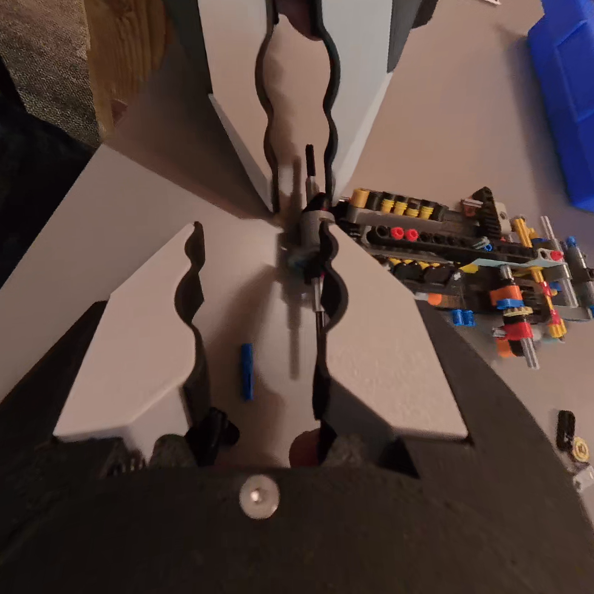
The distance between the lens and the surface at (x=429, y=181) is 23.0 centimeters.
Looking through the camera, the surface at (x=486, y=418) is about 7.1 centimeters away.
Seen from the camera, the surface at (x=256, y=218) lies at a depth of 17.4 centimeters.
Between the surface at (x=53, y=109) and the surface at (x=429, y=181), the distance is 105.9 centimeters.
